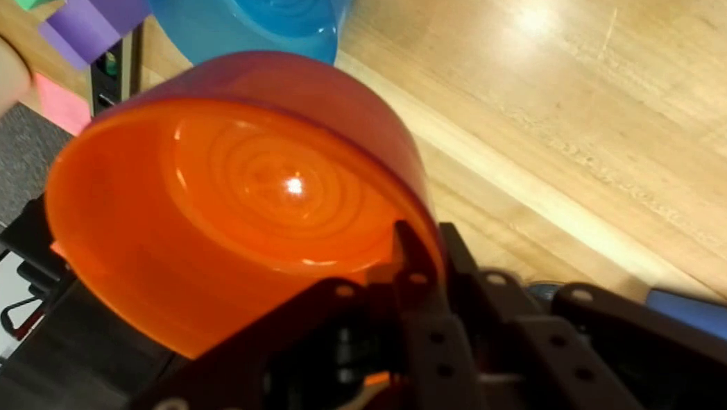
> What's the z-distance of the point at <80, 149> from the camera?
Roughly 14 cm.
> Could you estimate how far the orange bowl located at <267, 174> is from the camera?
Roughly 19 cm.
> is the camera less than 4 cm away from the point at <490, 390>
No.
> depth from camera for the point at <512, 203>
Roughly 35 cm.
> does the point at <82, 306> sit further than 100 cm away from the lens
Yes.
